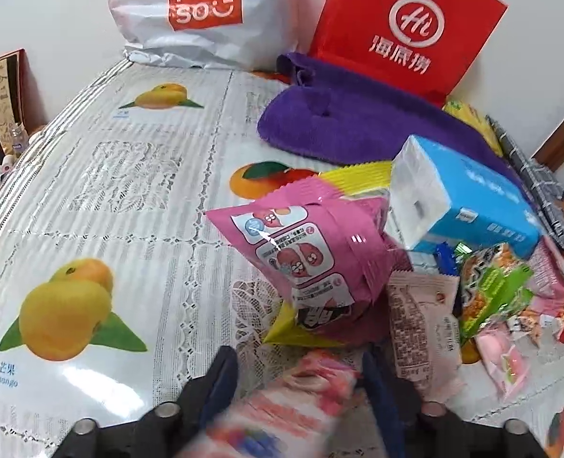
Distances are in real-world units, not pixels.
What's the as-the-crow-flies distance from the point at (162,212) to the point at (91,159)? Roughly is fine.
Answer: 4 in
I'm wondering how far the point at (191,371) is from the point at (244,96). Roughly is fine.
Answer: 11 in
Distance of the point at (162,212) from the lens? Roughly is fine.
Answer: 7 in
